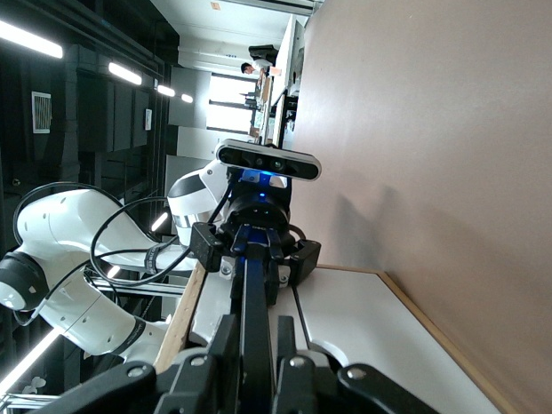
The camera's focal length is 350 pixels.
depth of the surface at (365, 90):
21 inches
the surface at (522, 237) to the surface at (365, 90) straight line:
15 inches
sensor-to-surface at (183, 331) distance:
9 inches
nearer to lens (the surface at (460, 281) / the surface at (522, 237)):
the surface at (522, 237)
nearer of the surface at (512, 125) and the surface at (382, 73):
the surface at (512, 125)
range to the surface at (109, 311):
29 inches
